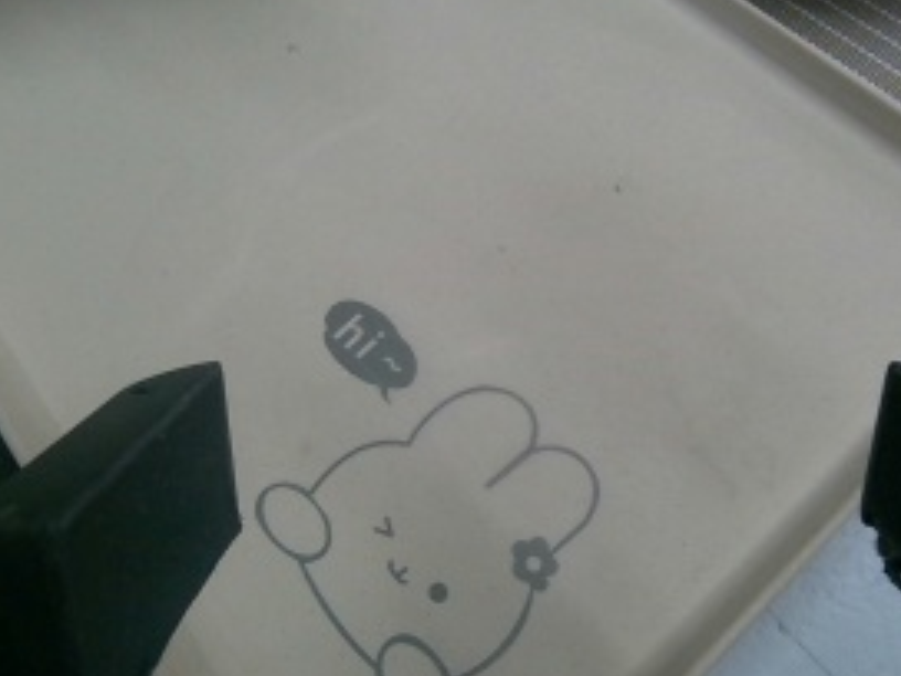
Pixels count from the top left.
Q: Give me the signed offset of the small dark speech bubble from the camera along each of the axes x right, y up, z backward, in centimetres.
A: (-3.3, 0.3, -19.9)
